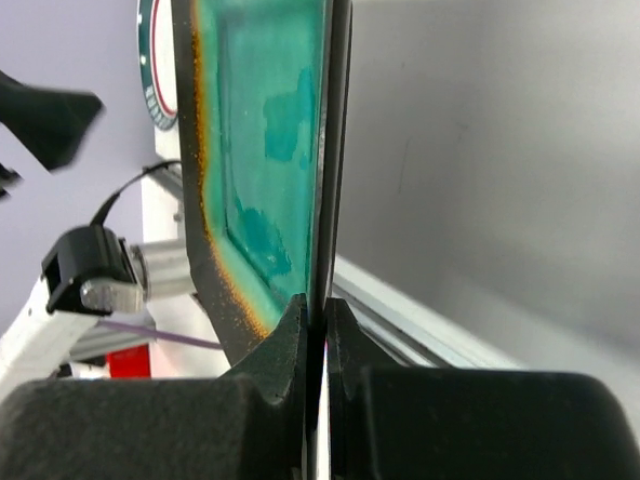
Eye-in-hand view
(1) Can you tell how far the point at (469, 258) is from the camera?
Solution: 8.3 in
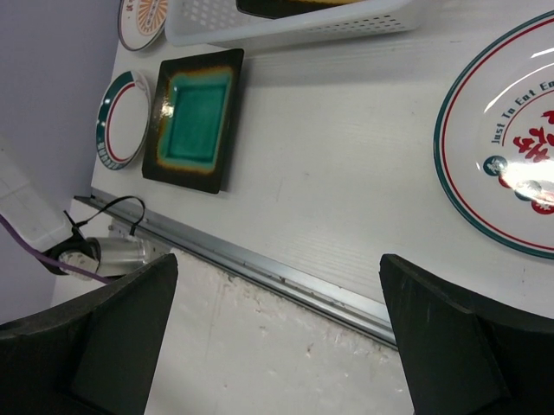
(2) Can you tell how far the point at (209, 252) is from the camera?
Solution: 19.9 in
